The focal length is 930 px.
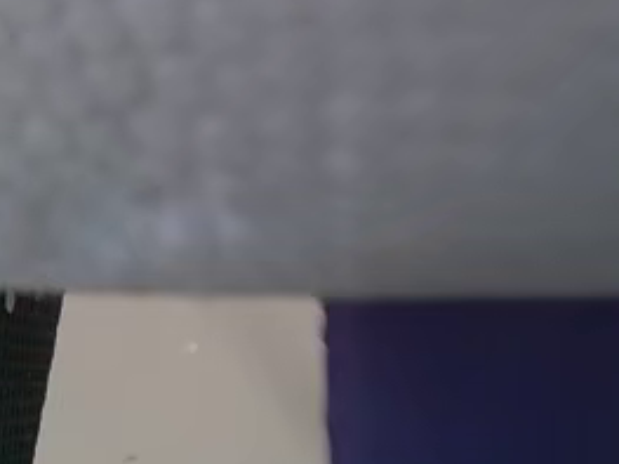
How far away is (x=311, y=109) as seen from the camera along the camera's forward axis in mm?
52

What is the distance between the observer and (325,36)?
0.050m

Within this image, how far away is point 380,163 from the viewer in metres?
0.053

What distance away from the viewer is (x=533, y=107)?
0.050 metres

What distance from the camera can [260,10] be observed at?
0.163 ft
